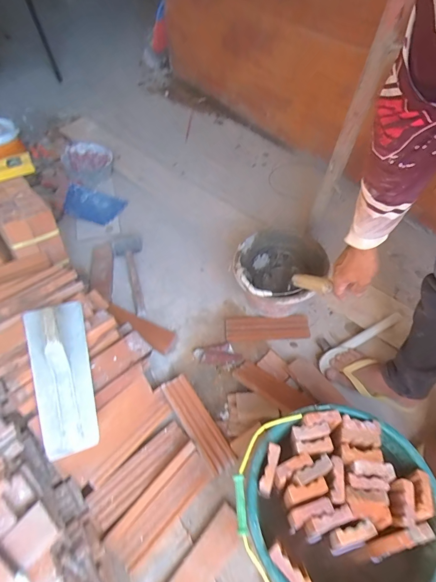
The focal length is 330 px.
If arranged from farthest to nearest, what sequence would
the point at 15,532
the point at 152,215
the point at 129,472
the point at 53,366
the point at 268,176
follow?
the point at 268,176 → the point at 152,215 → the point at 129,472 → the point at 53,366 → the point at 15,532

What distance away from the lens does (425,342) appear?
67.7cm

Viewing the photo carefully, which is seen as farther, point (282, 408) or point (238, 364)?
point (238, 364)

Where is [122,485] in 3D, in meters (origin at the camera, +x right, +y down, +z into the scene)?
(-0.192, 0.391, 0.658)

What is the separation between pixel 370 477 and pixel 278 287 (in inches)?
19.81

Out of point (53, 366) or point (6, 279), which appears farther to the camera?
point (6, 279)

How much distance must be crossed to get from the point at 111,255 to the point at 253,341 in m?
0.531

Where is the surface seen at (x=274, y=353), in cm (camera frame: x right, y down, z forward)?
(15.0, 16.5, 86.3)

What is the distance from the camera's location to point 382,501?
1.654ft

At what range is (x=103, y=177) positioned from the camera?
1277 mm

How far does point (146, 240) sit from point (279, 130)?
0.905 meters

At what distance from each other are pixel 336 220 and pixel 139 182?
778 millimetres

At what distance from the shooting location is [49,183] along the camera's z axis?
49.96 inches

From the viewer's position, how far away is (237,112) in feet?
5.473

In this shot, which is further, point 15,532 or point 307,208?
point 307,208

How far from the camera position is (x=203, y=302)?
1.004m

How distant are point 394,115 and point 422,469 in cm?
53.2

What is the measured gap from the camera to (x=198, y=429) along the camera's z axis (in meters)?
0.727

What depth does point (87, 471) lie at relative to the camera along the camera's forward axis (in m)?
0.653

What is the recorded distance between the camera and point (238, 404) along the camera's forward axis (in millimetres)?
772

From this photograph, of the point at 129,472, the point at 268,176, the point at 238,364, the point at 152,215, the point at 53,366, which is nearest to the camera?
the point at 53,366

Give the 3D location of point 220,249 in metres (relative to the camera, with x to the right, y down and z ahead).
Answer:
(0.008, -0.144, 1.126)

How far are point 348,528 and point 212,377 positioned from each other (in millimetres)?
440
